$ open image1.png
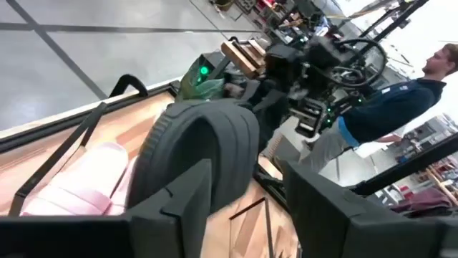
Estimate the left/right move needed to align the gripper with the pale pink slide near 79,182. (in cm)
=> Probably 25.7 centimeters to the left.
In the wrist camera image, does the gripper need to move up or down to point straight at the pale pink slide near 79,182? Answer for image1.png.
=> Camera frame says down.
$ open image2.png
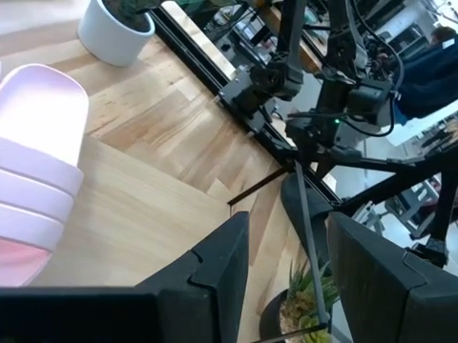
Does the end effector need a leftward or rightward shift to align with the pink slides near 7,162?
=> Should be left.
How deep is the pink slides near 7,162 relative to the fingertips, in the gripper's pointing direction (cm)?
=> About 11.6 centimeters, forward only.
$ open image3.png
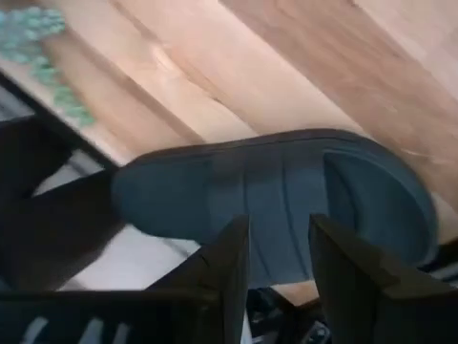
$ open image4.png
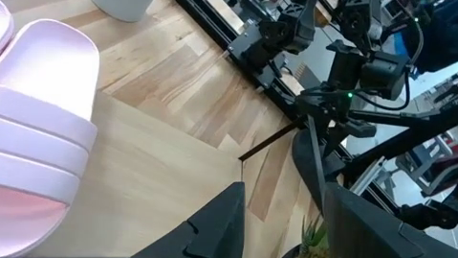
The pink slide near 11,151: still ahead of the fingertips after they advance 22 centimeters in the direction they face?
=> No
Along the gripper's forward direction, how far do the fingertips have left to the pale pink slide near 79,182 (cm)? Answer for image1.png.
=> I'd say 22.4 centimeters.
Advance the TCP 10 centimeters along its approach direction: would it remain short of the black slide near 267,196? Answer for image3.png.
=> No
